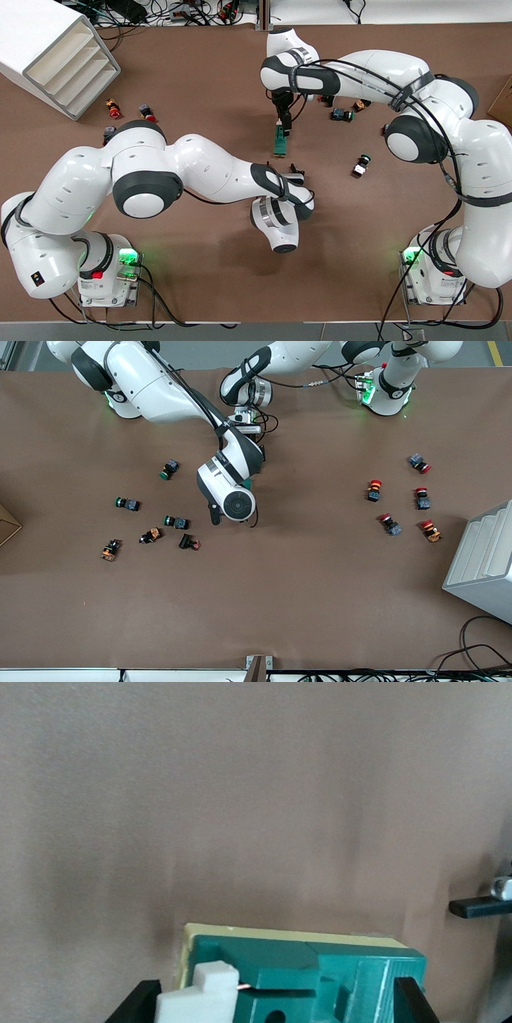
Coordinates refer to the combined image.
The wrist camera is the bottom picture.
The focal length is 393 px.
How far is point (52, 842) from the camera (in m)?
0.15
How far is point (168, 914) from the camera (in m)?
0.17
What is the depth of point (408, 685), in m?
0.21
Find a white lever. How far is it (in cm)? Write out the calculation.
Pixel: (196, 1019)
Endpoints: (156, 1009), (232, 1022)
Size in the image = √((232 − 156)² + (1022 − 1009)²) = 77 px
Actual size ≈ 2.6 cm
Depth = focal length × actual size ÷ size in the image = 393 × 2.6 ÷ 77 = 13.3 cm
